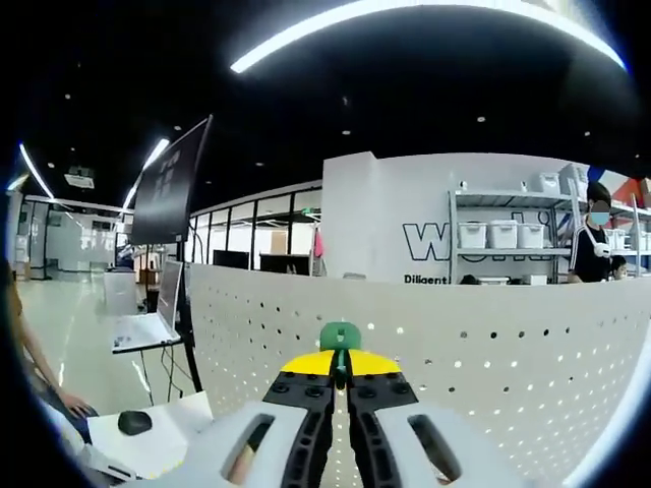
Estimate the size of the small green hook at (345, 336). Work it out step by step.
Real size: about 2.5 cm
Edge pixels: (319, 336), (360, 336)
Size in the image = 360 - 319 = 41 px
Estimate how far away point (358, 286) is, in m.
0.179
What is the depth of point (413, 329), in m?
0.155
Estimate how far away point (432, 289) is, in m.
0.150
